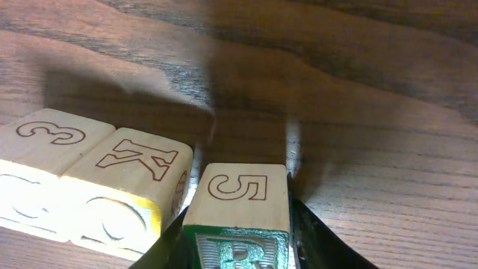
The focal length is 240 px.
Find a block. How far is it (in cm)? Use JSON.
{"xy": [236, 225], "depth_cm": 6.8}
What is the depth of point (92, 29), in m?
0.076
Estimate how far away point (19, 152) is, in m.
0.069
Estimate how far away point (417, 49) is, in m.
0.067
